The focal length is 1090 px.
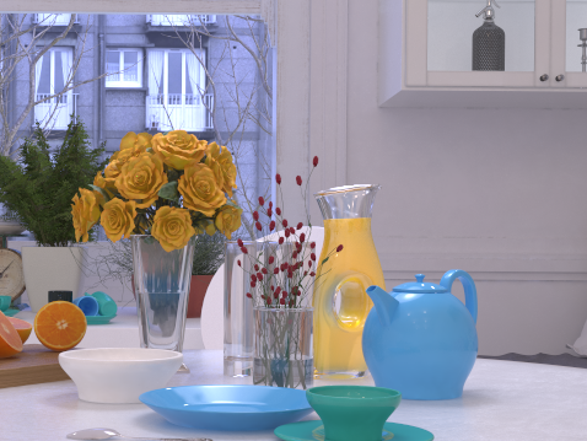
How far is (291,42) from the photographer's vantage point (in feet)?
11.4

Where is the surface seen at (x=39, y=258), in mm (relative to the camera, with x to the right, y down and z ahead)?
(-658, 98, 2781)

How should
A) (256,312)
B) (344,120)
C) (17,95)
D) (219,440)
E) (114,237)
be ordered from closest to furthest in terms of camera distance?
(219,440), (256,312), (114,237), (344,120), (17,95)

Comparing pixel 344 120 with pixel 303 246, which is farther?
pixel 344 120

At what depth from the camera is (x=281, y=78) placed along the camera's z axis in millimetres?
3479

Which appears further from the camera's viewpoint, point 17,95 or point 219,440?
point 17,95

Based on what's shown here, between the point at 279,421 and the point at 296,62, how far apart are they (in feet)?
8.26

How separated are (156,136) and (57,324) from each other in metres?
0.32

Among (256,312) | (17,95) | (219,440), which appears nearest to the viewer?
(219,440)

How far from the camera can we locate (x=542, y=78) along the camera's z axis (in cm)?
309

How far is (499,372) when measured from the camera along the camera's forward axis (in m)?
1.58

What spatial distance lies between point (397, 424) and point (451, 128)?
98.8 inches

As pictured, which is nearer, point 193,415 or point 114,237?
point 193,415

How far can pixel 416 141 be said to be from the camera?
348cm

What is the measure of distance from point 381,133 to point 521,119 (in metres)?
0.44

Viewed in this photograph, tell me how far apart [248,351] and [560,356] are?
6.30ft

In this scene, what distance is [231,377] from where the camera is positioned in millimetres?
1470

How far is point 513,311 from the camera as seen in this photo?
3.50m

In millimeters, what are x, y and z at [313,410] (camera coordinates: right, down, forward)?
(20, 191, 1094)

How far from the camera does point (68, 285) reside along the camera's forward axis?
2795 millimetres

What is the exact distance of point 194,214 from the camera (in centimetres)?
162

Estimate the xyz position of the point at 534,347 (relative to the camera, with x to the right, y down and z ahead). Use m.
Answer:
(0.76, 0.40, 3.50)

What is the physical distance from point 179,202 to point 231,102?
540 centimetres
